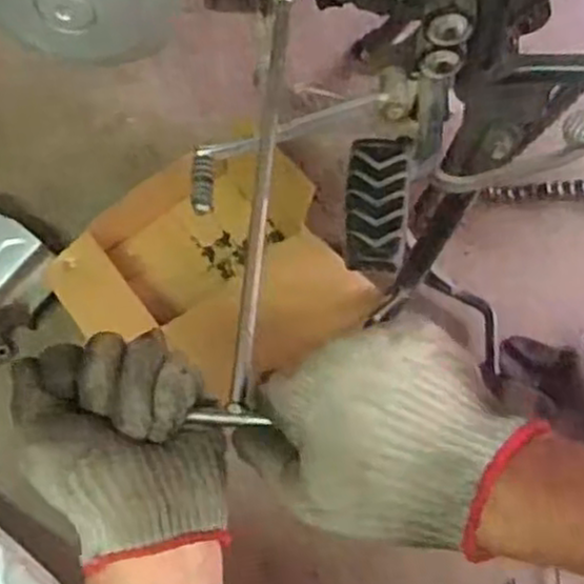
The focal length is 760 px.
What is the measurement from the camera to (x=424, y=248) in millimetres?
655

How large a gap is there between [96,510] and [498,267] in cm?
61.2

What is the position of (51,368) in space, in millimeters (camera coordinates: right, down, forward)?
(-124, 40, 382)

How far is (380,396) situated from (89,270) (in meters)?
0.456

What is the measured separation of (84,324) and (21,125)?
301mm

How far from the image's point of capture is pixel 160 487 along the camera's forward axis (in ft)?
1.123

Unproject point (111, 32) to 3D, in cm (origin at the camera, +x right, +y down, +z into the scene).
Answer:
(-10.9, -15.4, 45.6)

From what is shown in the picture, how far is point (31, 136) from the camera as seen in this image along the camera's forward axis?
86.0 cm

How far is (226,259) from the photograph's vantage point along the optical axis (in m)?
0.811

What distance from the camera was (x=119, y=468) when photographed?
337 millimetres

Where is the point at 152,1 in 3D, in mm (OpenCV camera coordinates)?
(-85, -173, 460)

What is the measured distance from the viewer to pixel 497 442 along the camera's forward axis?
31.2 cm

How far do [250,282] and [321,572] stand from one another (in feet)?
1.357

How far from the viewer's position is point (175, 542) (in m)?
0.335

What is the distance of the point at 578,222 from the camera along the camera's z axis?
87.6 centimetres

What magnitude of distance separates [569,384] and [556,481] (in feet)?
1.652

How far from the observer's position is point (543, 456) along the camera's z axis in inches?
11.70
